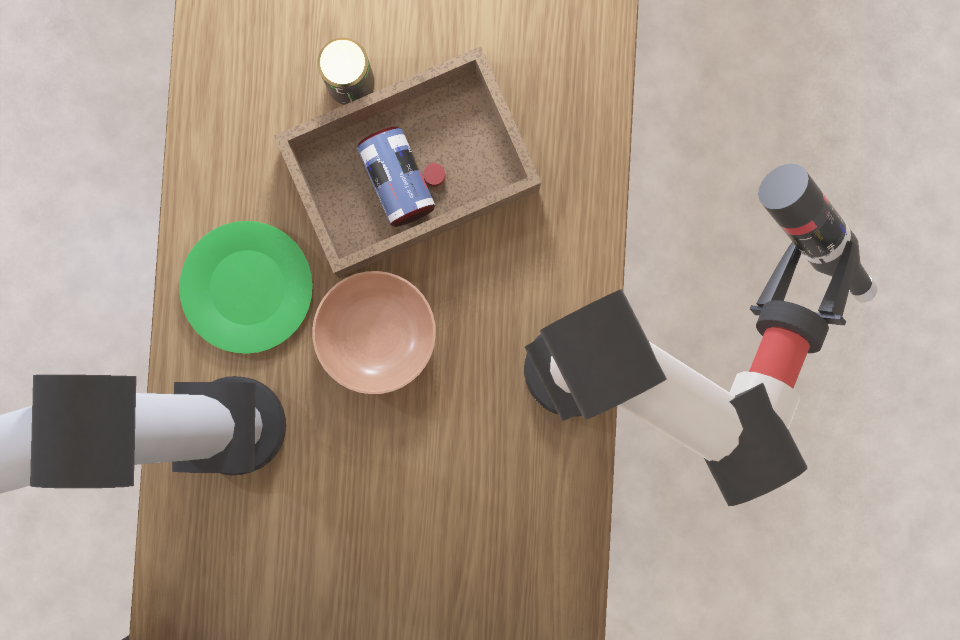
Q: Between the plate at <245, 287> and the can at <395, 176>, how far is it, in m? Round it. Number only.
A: 0.3
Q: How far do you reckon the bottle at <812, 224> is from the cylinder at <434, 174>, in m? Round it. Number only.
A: 0.6
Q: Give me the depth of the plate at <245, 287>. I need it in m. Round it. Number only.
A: 2.0
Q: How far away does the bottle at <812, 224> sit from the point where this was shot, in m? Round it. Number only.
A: 1.6
